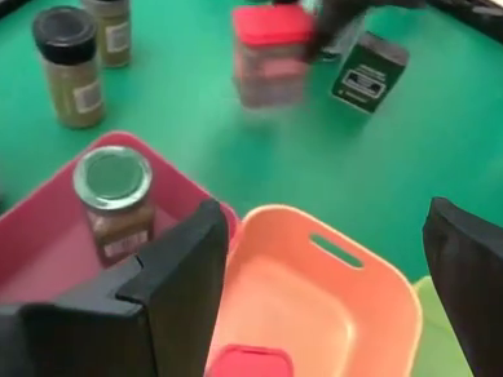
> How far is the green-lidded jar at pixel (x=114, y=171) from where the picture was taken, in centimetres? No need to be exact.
Approx. 25 centimetres.
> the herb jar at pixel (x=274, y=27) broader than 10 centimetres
No.
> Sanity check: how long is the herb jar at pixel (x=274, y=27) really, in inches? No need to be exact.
Approx. 3 inches.
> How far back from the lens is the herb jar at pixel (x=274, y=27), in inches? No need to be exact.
Approx. 13 inches.
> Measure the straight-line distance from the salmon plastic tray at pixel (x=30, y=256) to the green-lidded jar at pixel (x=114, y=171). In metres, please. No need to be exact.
Approx. 0.12 metres.
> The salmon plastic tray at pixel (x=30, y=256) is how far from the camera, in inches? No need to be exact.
Approx. 12 inches.
